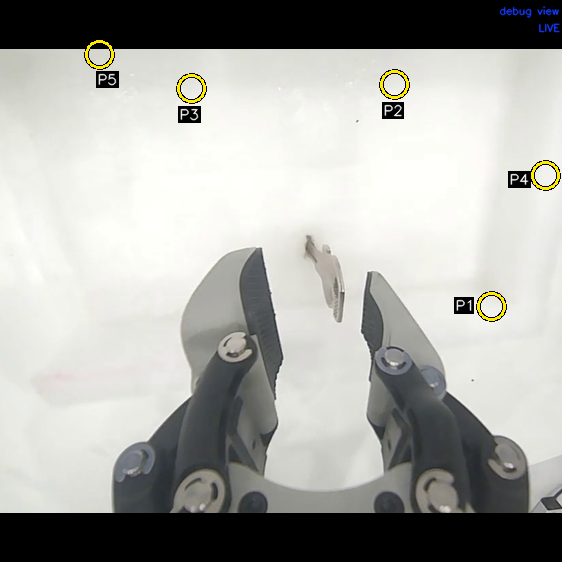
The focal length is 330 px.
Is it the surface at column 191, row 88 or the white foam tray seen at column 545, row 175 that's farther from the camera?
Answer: the white foam tray seen at column 545, row 175
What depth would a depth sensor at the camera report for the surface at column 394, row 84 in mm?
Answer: roughly 141 mm
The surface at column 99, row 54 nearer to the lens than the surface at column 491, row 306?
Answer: yes
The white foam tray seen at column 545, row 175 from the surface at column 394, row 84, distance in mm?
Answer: roughly 114 mm
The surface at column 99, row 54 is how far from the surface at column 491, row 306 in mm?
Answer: roughly 255 mm
